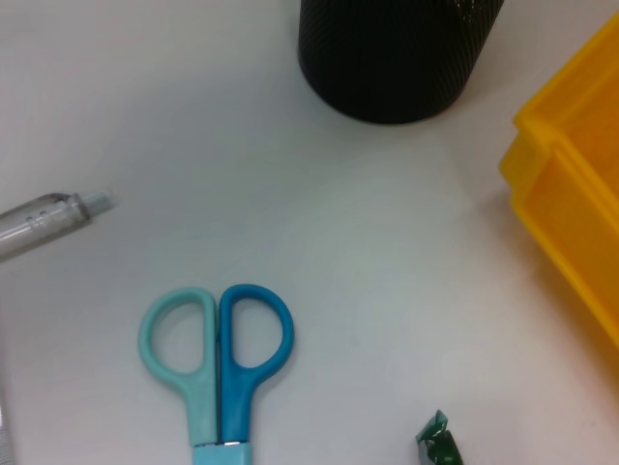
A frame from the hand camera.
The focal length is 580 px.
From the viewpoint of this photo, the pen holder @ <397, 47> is 21.9 cm away.
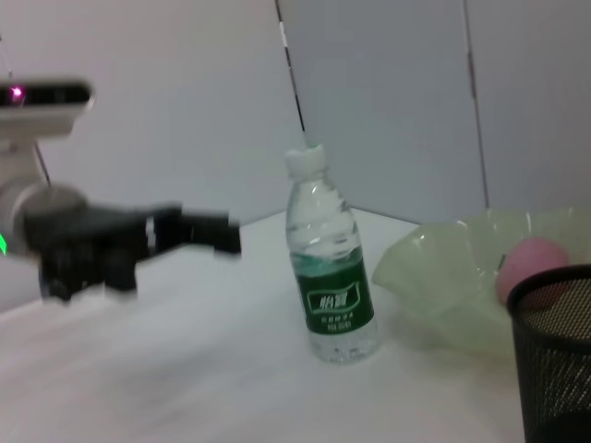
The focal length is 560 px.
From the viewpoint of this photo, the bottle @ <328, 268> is 43.3 cm away.
